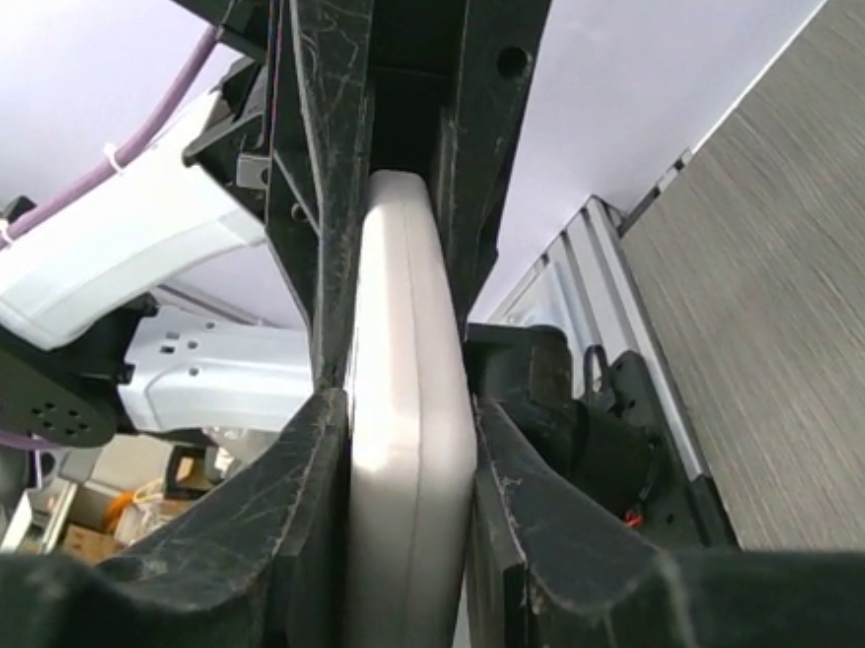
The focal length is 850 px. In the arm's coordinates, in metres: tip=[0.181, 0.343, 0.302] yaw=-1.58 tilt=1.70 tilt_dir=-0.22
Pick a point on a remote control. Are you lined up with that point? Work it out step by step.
Remote control: at (402, 312)
Going straight down, the gripper lands: right of the image
Offset right in the image ~ 0.017 m (measured in the arm's xy plane; from this camera angle, the point appears left of the landing spot)
Offset up in the image ~ 0.001 m
Image right, in the arm's axes = (cos(yaw), sin(yaw)) = (cos(-1.58), sin(-1.58)) = (-0.009, -1.000)
Image up, in the arm's axes = (-sin(yaw), cos(yaw)) = (1.000, -0.009)
Move = offset right * image right + offset up * image up = 0.017 * (-0.009, -1.000) + 0.001 * (1.000, -0.009) = (0.001, -0.017) m
New position = tip + move = (0.181, 0.343) + (0.001, -0.017) = (0.182, 0.326) m
Distance to move = sqrt(0.001**2 + (-0.017)**2) = 0.017 m
Lined up (within 0.02 m)? 0.017 < 0.02, so yes
